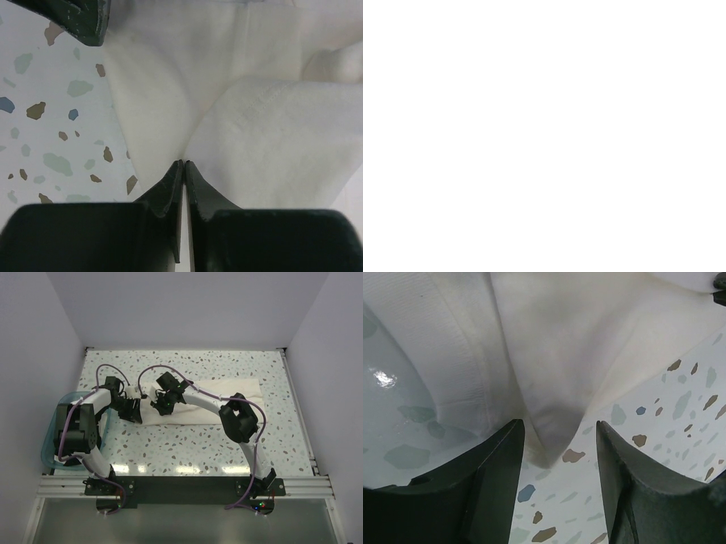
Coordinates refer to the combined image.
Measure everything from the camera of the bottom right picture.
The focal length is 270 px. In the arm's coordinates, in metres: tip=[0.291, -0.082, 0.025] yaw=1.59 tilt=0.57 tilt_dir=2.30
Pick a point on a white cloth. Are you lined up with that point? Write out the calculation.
White cloth: at (577, 316)
Spot straight below the gripper: (554, 417)
Gap right in the image: about 0.015 m
Gap up in the image: about 0.056 m
Image right, in the arm's axes = (cos(yaw), sin(yaw)) = (cos(1.59), sin(1.59)) = (-0.019, 1.000)
Image up, in the arm's axes = (-sin(yaw), cos(yaw)) = (-1.000, -0.019)
Move = gap right * image right + gap up * image up = 0.015 * (-0.019, 1.000) + 0.056 * (-1.000, -0.019) = (-0.056, 0.014) m
Goal = tip + move = (0.291, -0.082) + (-0.056, 0.014) = (0.235, -0.068) m
Distance to move = sqrt((-0.056)^2 + 0.014^2) = 0.058 m
Lined up (within 0.02 m)? 0.058 >= 0.02, so no
